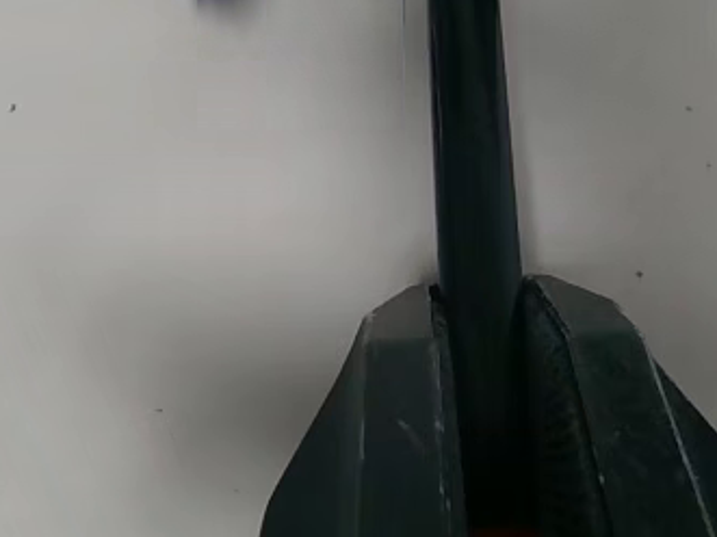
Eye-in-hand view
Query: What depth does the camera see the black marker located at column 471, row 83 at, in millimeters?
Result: About 103 millimeters from the camera.
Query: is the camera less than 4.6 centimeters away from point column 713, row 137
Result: No
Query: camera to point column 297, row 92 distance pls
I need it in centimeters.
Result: Looks like 10.6 centimeters.
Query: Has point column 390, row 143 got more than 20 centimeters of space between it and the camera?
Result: No
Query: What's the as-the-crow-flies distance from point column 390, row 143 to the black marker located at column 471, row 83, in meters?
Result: The distance is about 0.012 meters.
